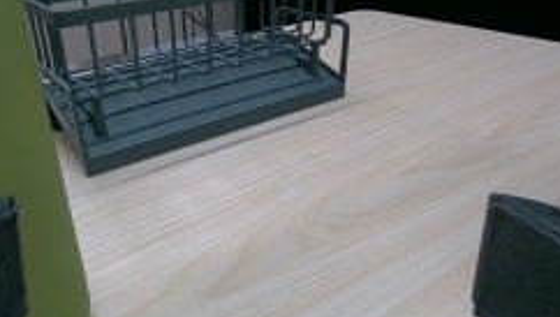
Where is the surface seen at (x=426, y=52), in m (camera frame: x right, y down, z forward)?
(0.154, -0.113, 0.567)

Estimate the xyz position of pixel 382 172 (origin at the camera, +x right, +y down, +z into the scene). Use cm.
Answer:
(6.2, 0.9, 32.3)

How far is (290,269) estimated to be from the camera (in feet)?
0.776

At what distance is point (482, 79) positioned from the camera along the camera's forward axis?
482 millimetres

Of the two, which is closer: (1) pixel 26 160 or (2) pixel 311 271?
(1) pixel 26 160

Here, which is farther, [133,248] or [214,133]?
[214,133]

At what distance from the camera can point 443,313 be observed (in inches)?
8.46

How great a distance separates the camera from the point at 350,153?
0.346m

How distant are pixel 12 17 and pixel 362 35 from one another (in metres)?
0.542

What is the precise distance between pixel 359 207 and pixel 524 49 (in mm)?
380

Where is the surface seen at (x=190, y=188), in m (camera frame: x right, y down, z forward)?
(-0.055, 0.018, 0.301)

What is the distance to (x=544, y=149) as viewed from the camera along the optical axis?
35.4cm

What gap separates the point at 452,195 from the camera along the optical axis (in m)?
0.300

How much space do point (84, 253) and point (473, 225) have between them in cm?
20.0

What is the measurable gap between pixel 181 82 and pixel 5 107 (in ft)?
0.839

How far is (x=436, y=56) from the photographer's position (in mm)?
548

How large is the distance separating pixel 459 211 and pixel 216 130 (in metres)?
0.169

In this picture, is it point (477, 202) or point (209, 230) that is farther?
point (477, 202)

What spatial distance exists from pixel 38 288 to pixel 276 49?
0.327 meters

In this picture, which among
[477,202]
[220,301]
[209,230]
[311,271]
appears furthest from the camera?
[477,202]

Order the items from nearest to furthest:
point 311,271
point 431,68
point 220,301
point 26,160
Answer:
point 26,160, point 220,301, point 311,271, point 431,68

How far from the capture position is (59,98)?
1.106 ft

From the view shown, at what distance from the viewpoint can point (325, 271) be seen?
236mm
